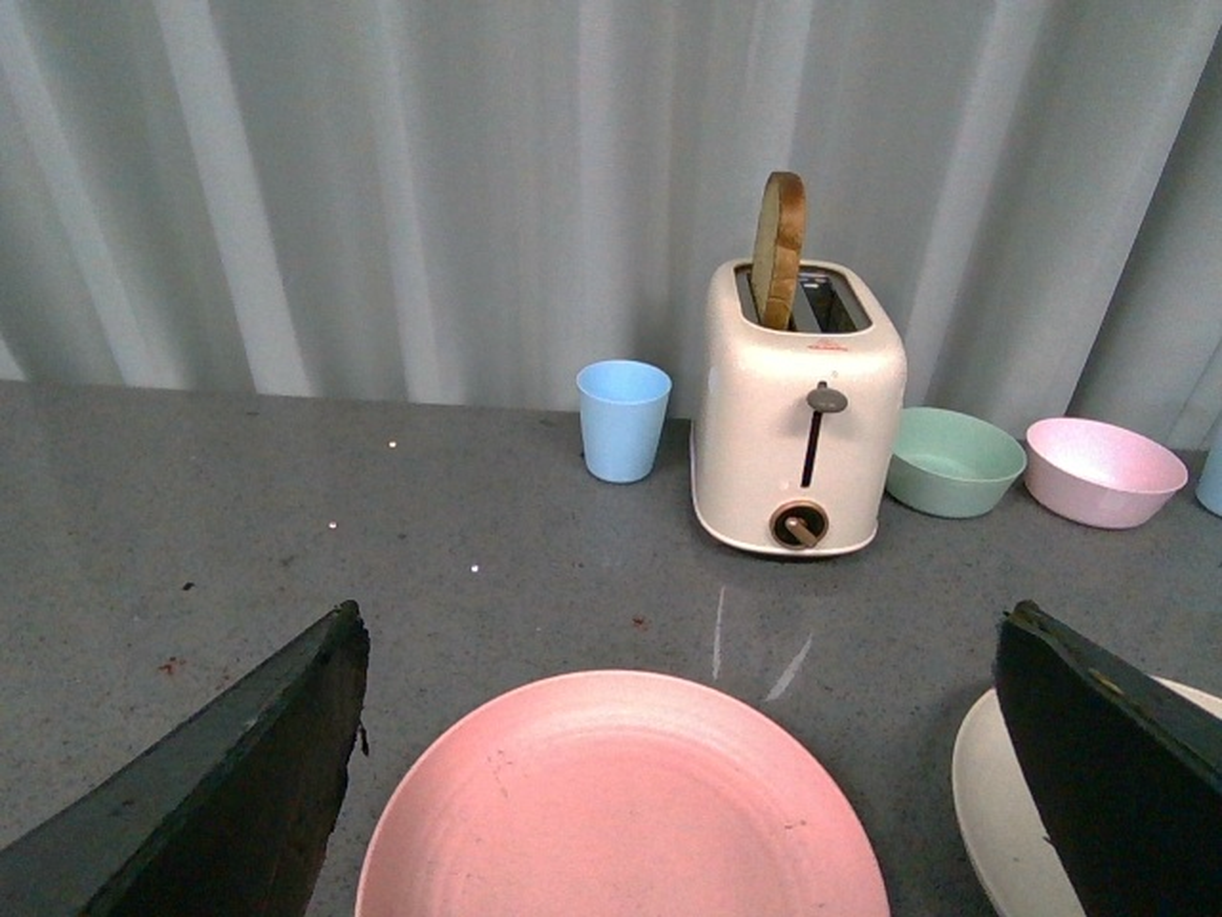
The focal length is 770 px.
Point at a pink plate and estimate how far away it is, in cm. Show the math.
Location: (592, 793)
Edges: (394, 793), (841, 793)
Size in pixels = 841 - 394 = 447 px
Real size: about 21.0 cm
Distance from the camera = focal length * real size / size in pixels = 770 * 21.0 / 447 = 36.2 cm
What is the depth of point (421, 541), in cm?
55.7
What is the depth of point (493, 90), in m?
0.60
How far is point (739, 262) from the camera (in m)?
0.59
